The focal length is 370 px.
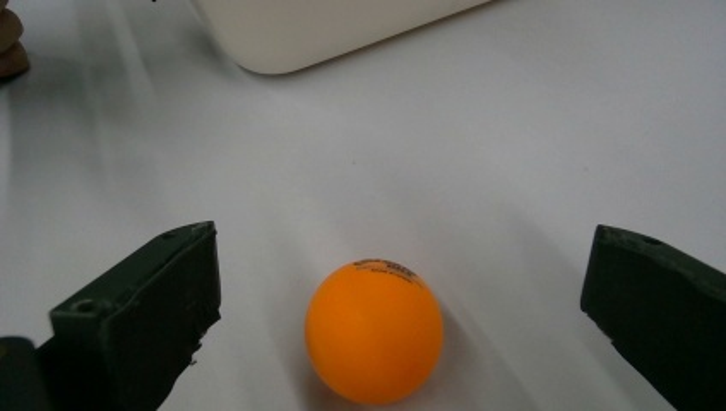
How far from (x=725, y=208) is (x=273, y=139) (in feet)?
0.65

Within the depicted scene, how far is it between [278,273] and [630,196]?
14.9 cm

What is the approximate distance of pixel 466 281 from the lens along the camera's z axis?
0.451ft

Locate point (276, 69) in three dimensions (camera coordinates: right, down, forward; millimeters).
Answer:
(-47, -74, 202)

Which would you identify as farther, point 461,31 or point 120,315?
point 461,31

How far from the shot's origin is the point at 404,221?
15.4cm

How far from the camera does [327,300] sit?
0.10 meters

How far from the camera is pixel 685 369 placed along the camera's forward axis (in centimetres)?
6.6

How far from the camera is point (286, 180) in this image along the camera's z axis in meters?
0.17

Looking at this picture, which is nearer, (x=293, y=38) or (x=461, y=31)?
(x=293, y=38)

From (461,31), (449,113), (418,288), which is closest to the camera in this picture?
(418,288)

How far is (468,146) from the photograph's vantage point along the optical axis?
0.18 metres

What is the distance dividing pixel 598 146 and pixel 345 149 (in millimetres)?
119

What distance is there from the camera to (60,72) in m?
0.22

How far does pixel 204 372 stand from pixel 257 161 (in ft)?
0.31

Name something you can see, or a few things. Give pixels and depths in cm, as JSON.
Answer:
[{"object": "orange ball", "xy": [374, 334], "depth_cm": 9.3}]

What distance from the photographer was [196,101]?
0.670 ft

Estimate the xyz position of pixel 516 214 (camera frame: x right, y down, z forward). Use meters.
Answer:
(0.063, 0.004, 0.153)
